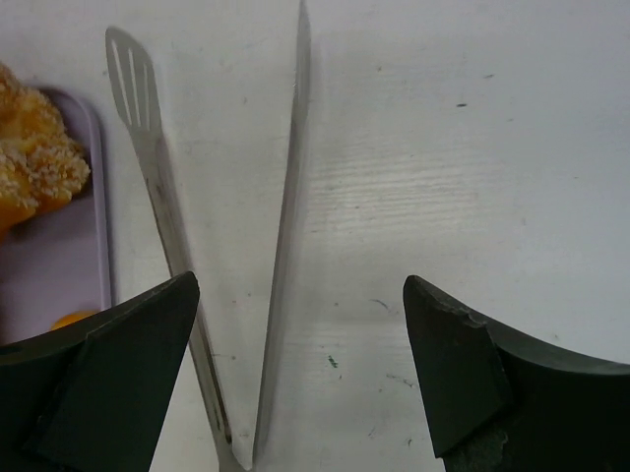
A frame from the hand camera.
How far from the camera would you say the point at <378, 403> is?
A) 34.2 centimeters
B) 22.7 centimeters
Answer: B
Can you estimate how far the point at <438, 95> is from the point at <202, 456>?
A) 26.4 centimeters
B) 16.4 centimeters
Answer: A
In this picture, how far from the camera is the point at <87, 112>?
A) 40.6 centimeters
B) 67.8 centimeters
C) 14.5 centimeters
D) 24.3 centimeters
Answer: D
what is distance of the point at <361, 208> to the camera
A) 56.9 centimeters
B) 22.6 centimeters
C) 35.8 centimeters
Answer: B
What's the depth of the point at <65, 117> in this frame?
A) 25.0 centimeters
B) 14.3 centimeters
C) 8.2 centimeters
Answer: A
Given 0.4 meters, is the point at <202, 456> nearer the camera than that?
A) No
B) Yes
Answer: B
